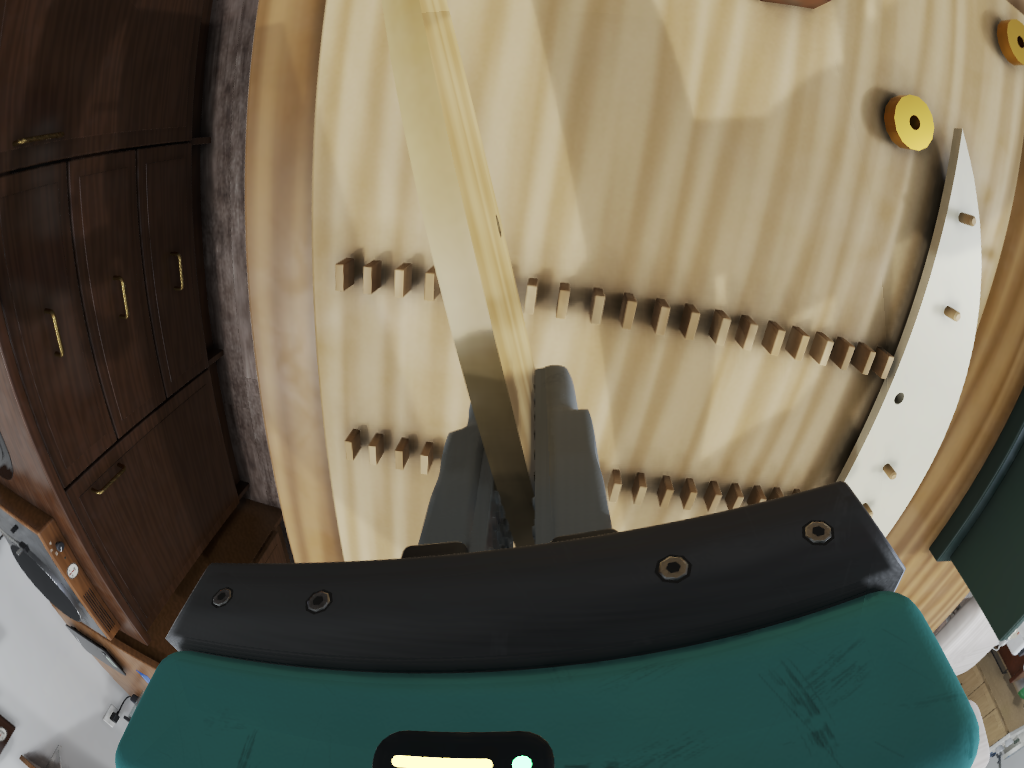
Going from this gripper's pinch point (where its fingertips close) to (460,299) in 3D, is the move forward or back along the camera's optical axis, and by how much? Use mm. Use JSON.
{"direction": "back", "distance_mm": 70}

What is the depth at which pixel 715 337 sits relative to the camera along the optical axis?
187mm

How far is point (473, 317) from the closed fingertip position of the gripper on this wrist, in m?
0.072

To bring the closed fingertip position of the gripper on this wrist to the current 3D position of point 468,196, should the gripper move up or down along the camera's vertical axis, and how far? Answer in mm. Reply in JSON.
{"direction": "up", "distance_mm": 39}

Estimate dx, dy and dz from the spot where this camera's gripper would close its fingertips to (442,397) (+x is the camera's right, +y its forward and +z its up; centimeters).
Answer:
(-3.8, 7.2, -0.2)

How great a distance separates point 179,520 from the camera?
108.7 centimetres

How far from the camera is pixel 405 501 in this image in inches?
10.20

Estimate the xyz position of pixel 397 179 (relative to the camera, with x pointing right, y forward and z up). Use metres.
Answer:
(-0.047, 0.180, 0.084)

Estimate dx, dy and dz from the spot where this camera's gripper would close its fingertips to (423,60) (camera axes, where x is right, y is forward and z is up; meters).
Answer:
(-0.020, -0.084, 0.061)

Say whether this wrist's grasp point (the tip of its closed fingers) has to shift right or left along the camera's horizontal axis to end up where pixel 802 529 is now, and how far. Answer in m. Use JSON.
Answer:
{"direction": "right", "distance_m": 0.034}

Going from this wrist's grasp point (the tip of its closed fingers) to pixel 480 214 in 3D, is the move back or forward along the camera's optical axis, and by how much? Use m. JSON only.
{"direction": "back", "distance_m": 0.059}

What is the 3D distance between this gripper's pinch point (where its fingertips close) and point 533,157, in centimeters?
9.4

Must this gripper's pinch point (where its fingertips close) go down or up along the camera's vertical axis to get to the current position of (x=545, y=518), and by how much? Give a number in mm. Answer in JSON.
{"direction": "down", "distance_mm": 21}

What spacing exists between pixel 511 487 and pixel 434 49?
3.50 inches

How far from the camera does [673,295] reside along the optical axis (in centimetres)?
19.1

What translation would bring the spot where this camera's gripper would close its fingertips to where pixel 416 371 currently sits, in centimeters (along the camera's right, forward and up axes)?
(-4.9, 6.7, 1.0)

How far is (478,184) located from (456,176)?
0.088ft

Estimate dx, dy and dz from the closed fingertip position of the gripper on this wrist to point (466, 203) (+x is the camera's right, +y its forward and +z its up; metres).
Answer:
(-0.013, -0.074, 0.036)

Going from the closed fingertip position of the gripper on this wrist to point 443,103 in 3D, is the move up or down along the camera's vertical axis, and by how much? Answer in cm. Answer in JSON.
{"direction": "up", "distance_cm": 5.3}

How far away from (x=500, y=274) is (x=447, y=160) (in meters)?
0.038
